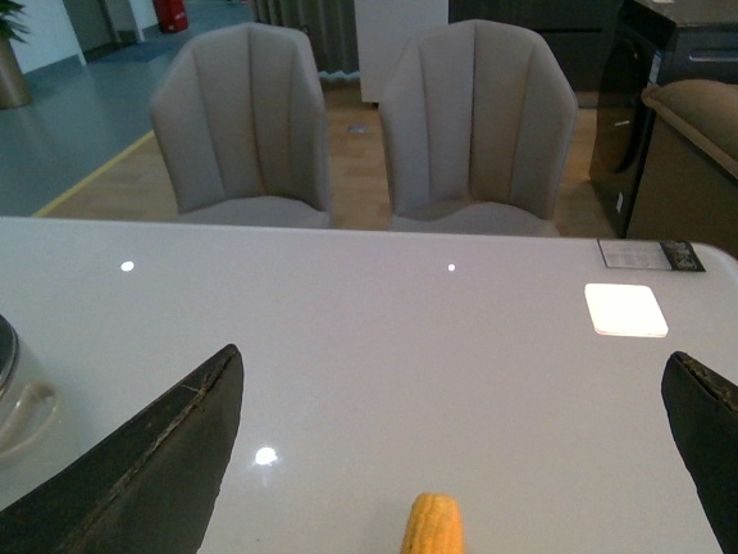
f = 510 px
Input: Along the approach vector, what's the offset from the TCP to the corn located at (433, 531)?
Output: The along-axis distance from the fingertips to the corn located at (433, 531) works out to 0.132 meters.
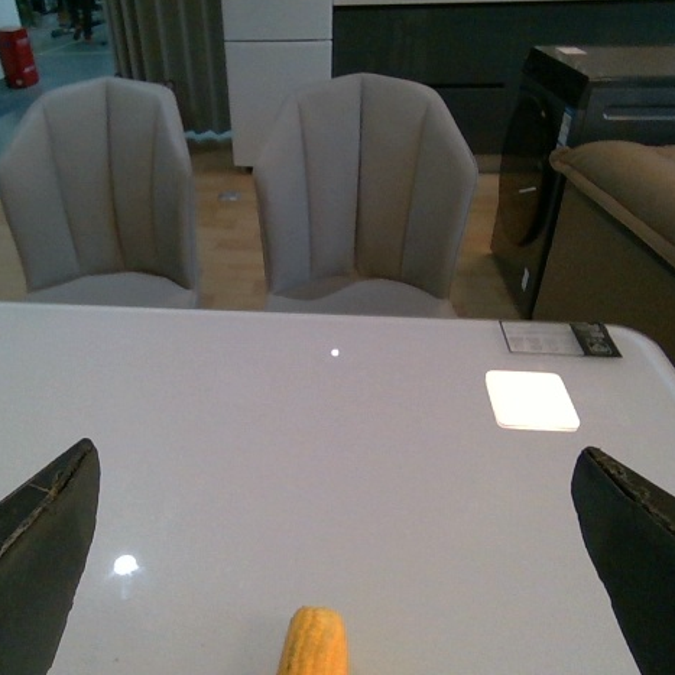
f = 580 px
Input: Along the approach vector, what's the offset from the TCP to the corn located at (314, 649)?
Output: The along-axis distance from the fingertips to the corn located at (314, 649) works out to 0.133 meters.
